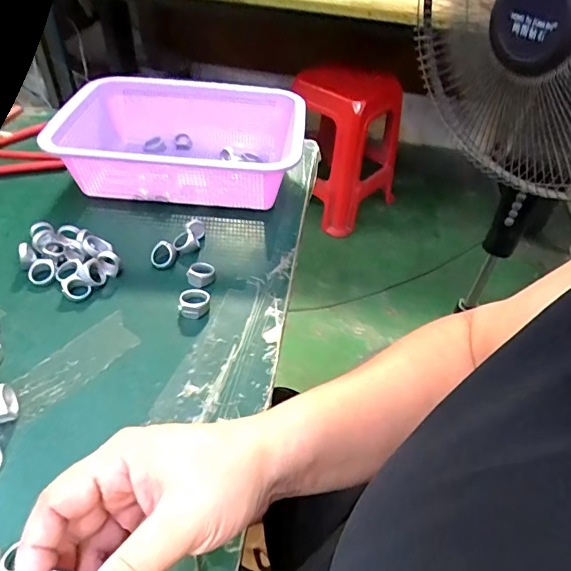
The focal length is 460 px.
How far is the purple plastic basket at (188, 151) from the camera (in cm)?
52.1
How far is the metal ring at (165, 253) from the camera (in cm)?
43.2
